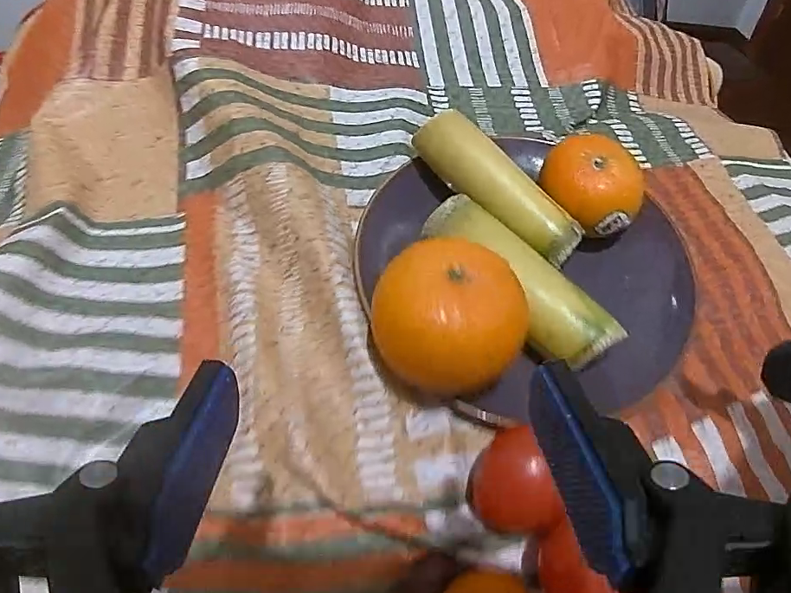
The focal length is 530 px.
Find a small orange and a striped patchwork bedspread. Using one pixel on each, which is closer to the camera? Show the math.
Small orange: at (450, 312), depth ~ 20.2 cm
Striped patchwork bedspread: at (12, 261), depth ~ 23.0 cm
Compare the depths: 20.2 < 23.0
Answer: small orange
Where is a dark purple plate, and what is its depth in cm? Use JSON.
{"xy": [637, 273], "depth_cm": 28.8}
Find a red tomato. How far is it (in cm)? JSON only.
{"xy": [512, 492], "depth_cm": 17.9}
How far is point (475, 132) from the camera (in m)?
0.29
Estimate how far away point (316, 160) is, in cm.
32.4
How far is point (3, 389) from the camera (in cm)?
19.7
